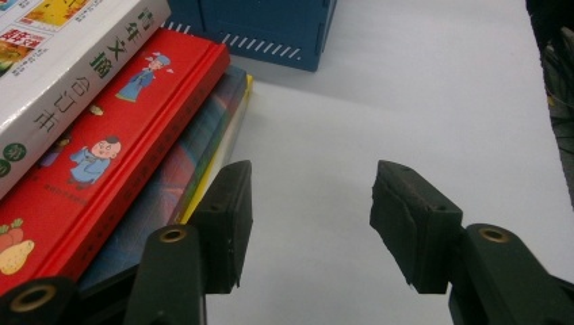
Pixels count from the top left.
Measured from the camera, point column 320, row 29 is 0.19 metres away.
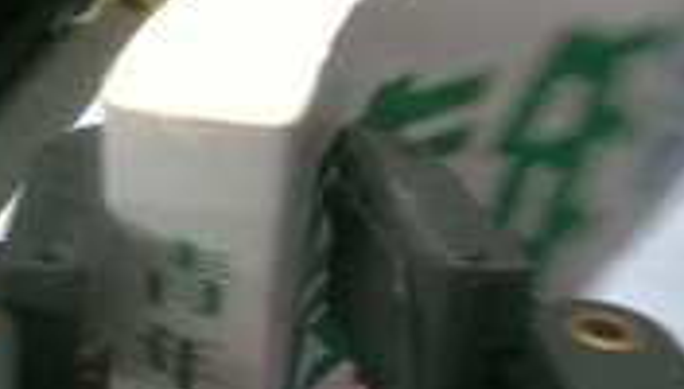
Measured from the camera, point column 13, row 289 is 0.07 metres away.
